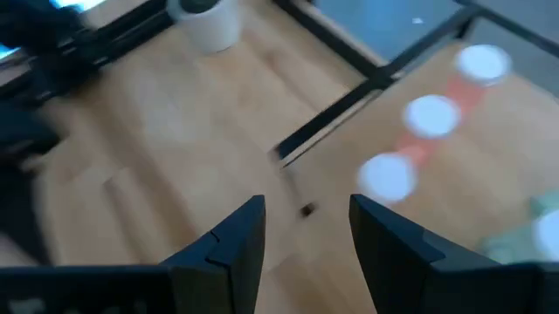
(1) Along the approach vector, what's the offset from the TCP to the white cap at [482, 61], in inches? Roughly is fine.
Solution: 3 inches
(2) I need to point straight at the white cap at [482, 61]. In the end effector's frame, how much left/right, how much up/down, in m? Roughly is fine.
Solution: 0.11 metres right, then 0.05 metres up
